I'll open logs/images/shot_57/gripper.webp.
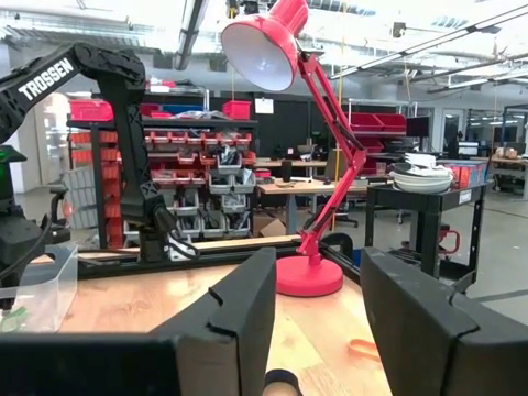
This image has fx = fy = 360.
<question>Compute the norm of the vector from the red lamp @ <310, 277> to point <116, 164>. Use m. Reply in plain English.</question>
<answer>My estimate is 2.22 m.</answer>
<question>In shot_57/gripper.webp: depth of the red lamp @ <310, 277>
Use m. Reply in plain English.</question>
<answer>0.63 m from the camera.</answer>
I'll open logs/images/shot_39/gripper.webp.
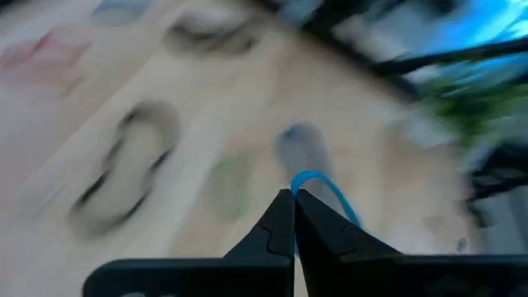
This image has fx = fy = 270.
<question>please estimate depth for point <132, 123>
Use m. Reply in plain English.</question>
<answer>Close to 0.30 m.</answer>
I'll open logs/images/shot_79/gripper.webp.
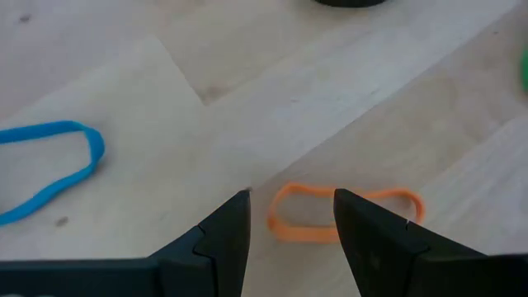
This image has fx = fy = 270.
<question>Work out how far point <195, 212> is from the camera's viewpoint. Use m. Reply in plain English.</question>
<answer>Approximately 0.12 m.</answer>
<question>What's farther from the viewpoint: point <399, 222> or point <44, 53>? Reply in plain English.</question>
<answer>I'd go with point <44, 53>.</answer>
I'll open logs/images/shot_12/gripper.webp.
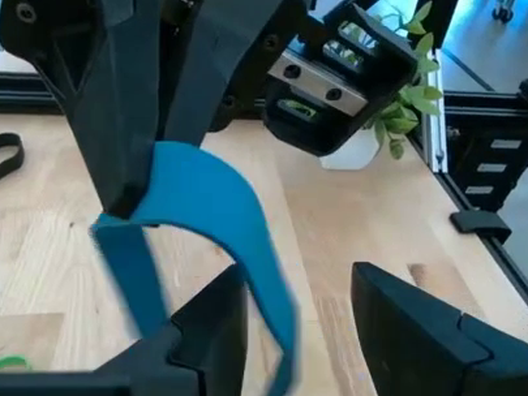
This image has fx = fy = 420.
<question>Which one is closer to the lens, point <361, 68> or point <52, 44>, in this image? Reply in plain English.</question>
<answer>The nearer one is point <52, 44>.</answer>
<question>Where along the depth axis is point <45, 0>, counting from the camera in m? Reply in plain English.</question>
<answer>Close to 0.11 m.</answer>
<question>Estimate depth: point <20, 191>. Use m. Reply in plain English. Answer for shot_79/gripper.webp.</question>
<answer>The camera is 0.12 m from point <20, 191>.</answer>
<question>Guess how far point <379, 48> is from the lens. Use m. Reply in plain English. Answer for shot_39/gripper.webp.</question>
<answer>It's about 0.56 m away.</answer>
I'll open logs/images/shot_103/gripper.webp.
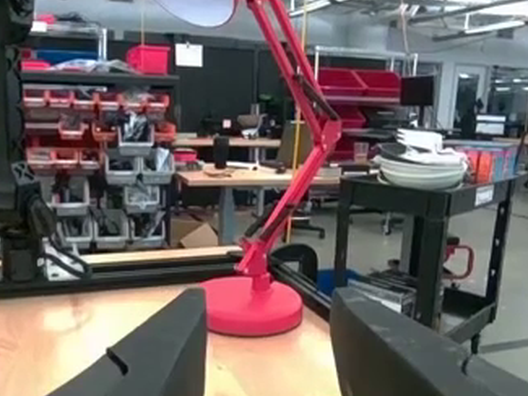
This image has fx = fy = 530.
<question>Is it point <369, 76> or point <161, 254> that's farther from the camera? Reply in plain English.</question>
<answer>Point <369, 76>.</answer>
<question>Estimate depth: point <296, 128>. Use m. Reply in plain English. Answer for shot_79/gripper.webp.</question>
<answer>Depth: 0.13 m.</answer>
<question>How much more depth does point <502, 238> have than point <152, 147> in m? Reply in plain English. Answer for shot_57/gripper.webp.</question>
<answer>by 1.50 m</answer>
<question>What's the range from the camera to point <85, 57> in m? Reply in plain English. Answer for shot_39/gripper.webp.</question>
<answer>It's roughly 0.32 m from the lens.</answer>
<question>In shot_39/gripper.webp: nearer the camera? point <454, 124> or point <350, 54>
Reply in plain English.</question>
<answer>The nearer one is point <454, 124>.</answer>
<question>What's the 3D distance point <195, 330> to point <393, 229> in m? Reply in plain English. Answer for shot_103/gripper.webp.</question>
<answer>That's roughly 4.40 m.</answer>
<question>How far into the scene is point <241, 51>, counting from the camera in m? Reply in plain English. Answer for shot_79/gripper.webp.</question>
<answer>Point <241, 51> sits about 0.13 m away.</answer>
